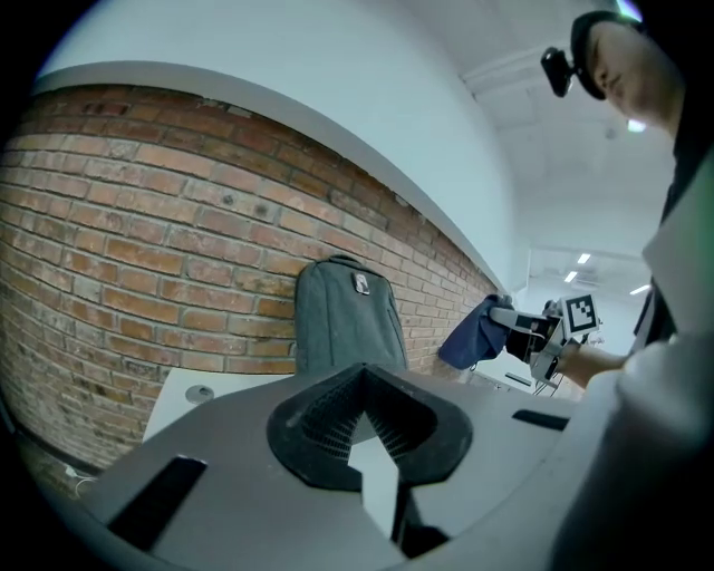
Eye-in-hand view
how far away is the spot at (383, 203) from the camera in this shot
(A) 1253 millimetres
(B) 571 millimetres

(B) 571 millimetres

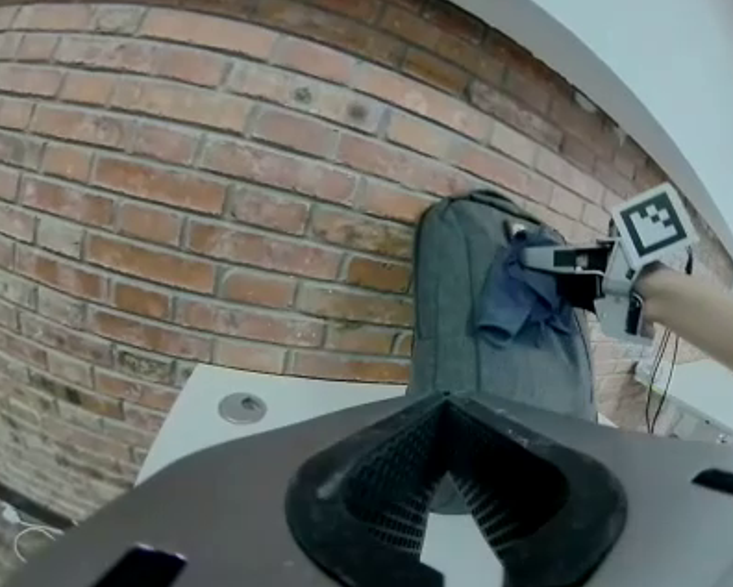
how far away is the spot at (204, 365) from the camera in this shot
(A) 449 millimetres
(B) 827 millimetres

(A) 449 millimetres

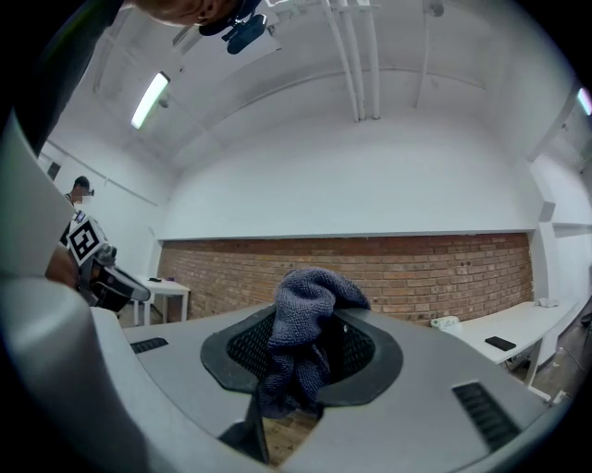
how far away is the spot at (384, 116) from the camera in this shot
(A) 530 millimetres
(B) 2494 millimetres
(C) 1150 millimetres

(C) 1150 millimetres

